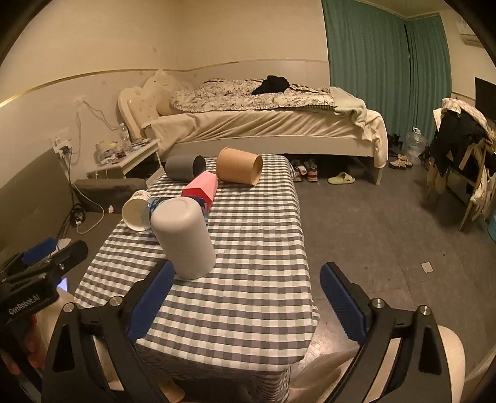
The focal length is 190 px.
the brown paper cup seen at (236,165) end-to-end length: 11.4 cm
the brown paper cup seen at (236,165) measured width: 7.6 cm
